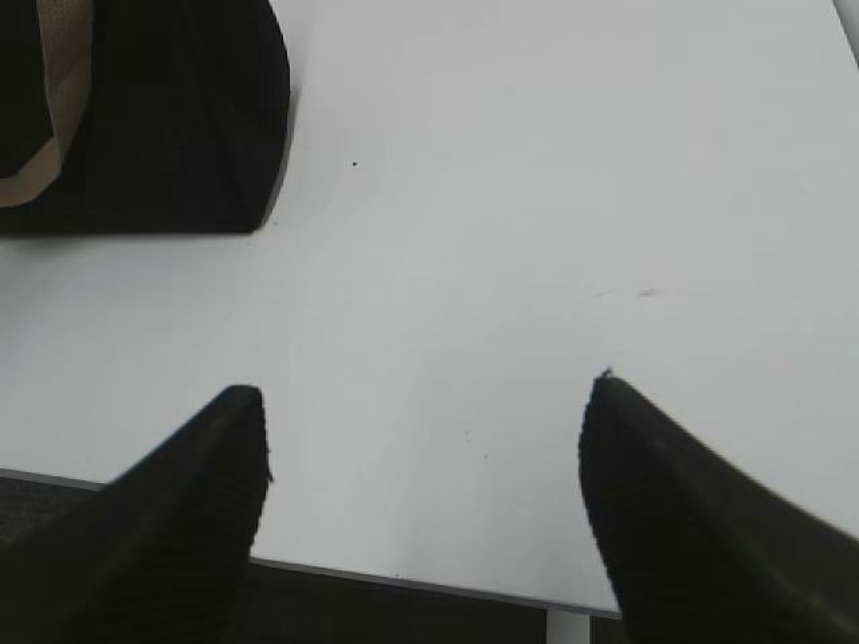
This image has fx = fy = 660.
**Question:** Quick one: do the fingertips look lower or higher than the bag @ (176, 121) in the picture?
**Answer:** lower

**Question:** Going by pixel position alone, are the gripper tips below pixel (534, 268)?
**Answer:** yes

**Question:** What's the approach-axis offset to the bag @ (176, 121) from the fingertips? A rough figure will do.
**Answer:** 27 cm

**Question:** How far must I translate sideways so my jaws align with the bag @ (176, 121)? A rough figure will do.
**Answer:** 13 cm to the left

